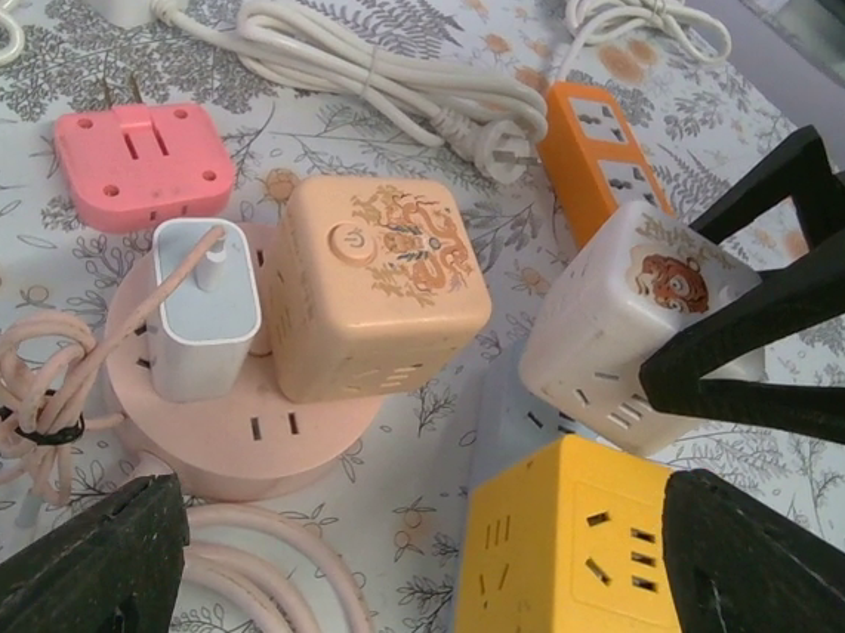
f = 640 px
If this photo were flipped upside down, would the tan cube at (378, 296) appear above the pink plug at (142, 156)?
Yes.
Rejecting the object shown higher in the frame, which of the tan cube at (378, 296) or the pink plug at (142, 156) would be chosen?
The tan cube.
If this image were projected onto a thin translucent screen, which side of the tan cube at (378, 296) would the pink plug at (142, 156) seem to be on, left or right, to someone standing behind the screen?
Right.
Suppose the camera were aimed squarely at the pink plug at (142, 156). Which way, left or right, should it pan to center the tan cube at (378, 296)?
Right.
